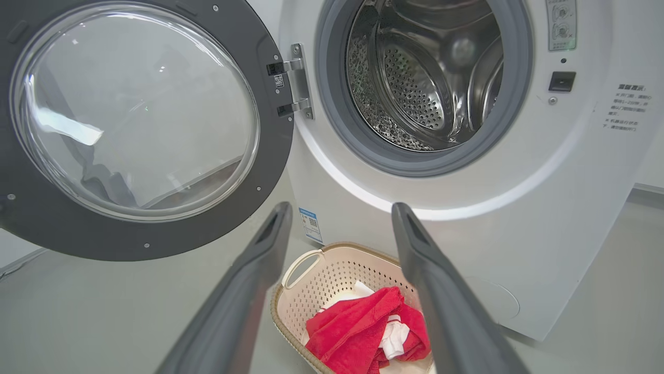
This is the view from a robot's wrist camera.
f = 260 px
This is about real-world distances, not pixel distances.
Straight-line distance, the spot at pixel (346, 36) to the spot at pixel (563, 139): 36 centimeters.
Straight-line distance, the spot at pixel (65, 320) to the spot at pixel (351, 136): 87 centimeters.
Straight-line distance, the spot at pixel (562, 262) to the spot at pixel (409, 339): 27 centimeters.
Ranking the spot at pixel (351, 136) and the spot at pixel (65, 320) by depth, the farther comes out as the spot at pixel (65, 320).
